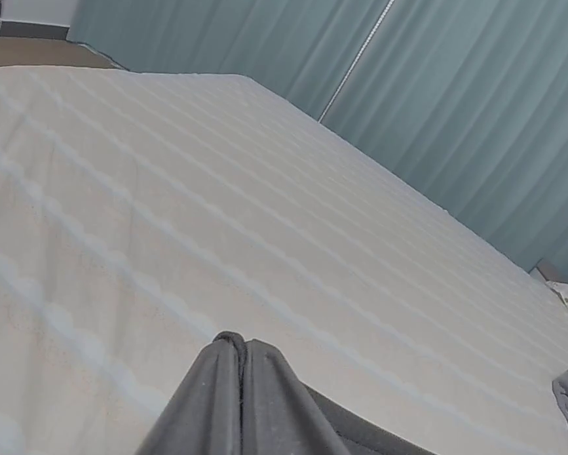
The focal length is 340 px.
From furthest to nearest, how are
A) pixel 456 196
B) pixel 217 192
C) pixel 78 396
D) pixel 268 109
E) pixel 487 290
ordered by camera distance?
pixel 456 196 > pixel 268 109 > pixel 487 290 > pixel 217 192 > pixel 78 396

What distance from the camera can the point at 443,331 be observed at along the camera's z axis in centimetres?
48.7

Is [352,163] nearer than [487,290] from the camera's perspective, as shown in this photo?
No

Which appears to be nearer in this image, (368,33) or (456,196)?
(368,33)

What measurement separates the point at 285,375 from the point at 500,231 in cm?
172.1

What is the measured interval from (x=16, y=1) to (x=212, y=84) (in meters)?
1.538

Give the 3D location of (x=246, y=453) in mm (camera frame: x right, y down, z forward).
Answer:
(-6, 44, 60)

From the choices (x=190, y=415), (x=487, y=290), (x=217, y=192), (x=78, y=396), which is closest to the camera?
(x=190, y=415)

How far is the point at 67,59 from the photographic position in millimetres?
1514

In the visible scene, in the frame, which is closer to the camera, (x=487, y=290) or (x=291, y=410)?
(x=291, y=410)

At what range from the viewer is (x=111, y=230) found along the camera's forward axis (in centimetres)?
29.0

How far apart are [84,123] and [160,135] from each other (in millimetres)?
121

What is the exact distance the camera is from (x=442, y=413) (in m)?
0.345

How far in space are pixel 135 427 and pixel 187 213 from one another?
23.5 centimetres

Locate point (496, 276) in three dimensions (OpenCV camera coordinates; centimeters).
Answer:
(60.4, 15.3, 89.8)

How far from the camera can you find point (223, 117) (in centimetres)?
69.5

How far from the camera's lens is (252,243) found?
39.9 cm

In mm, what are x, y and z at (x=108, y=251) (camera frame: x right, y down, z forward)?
(-149, 24, 269)

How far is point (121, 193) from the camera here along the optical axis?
0.335m

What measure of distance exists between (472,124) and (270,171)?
1151 mm

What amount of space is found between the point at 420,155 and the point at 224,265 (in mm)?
1311

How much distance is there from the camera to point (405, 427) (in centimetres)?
30.5

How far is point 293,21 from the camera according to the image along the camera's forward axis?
53.03 inches
